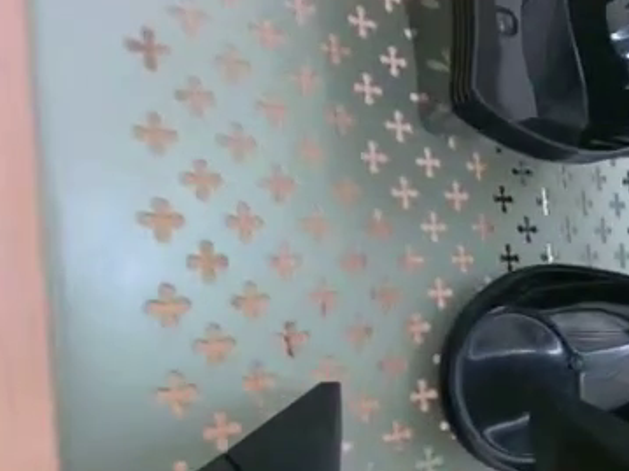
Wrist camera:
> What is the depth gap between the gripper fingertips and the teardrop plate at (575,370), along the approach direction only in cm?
3.1
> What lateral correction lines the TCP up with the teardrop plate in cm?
right 3.6
